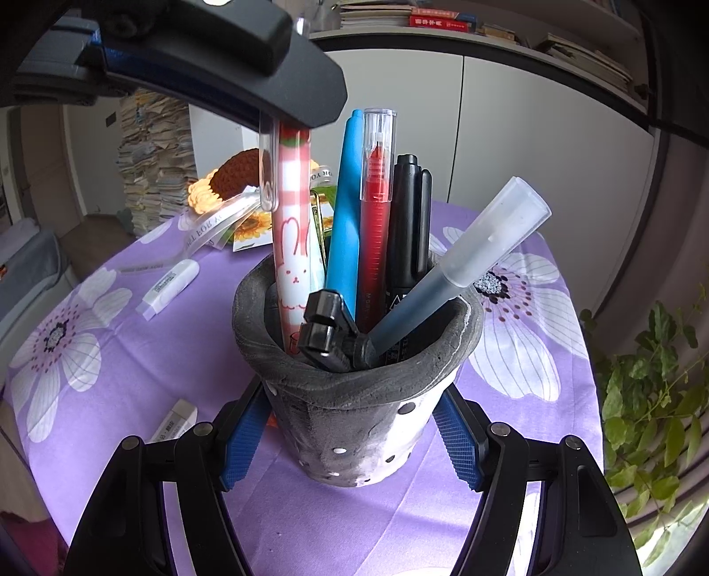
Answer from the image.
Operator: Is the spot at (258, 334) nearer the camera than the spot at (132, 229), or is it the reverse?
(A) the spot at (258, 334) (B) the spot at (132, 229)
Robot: A
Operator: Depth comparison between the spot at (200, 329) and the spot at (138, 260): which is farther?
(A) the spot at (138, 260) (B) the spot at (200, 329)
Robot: A
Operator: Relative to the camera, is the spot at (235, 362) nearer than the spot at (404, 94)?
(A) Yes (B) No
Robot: A
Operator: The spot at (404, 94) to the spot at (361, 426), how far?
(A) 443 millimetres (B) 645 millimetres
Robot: B
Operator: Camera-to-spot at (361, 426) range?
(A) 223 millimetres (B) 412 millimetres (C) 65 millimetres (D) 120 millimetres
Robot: C
